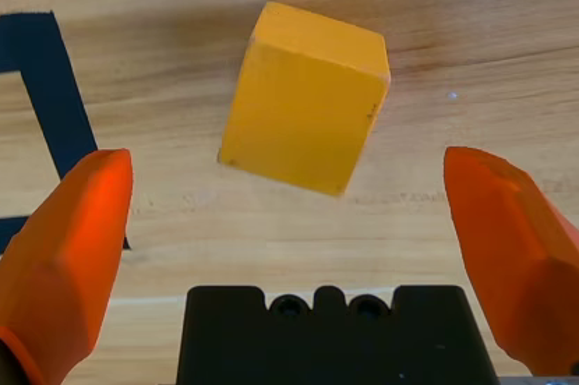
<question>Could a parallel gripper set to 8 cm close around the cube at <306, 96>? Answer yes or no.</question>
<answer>Yes.</answer>
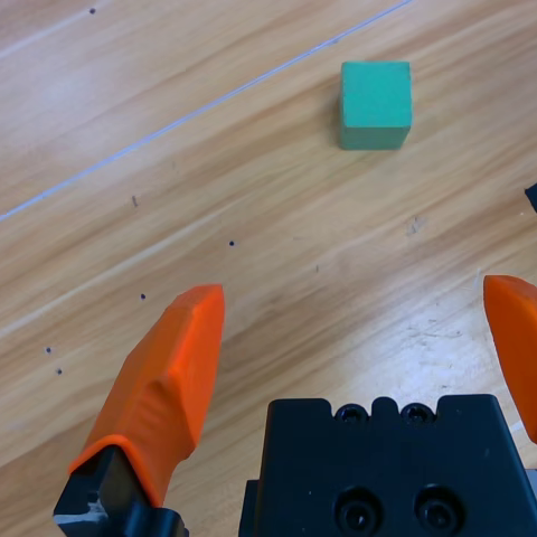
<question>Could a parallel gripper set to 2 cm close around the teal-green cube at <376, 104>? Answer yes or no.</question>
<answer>No.</answer>
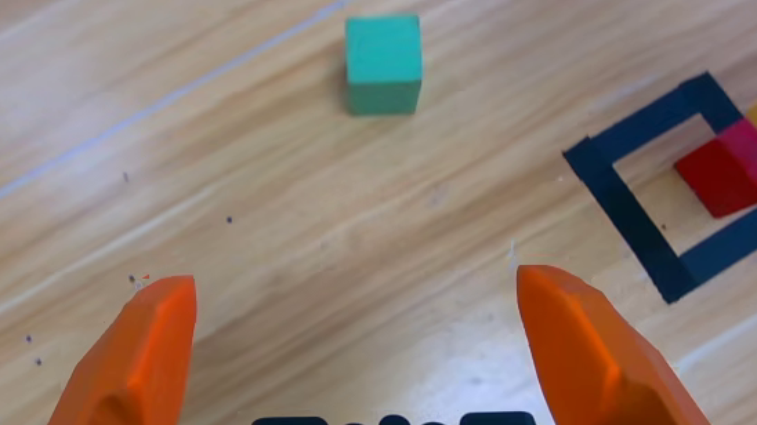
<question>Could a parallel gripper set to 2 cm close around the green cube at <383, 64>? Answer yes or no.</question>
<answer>No.</answer>
